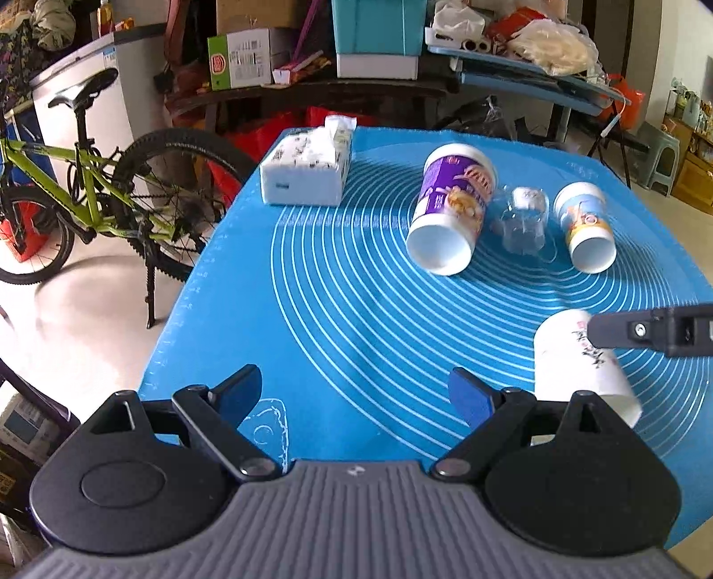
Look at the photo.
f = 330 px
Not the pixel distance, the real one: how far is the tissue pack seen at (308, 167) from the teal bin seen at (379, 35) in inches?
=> It comes to 32.3 in.
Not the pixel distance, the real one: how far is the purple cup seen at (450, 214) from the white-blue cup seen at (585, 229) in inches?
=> It comes to 5.8 in.
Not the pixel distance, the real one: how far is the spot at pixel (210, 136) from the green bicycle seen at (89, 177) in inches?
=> It comes to 15.1 in.
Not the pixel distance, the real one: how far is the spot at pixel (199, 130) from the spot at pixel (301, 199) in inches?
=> It comes to 16.1 in.
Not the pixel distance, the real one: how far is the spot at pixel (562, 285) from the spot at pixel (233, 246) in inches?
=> It comes to 12.3 in.
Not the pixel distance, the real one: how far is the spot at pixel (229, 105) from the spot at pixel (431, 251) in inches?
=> It comes to 45.4 in.
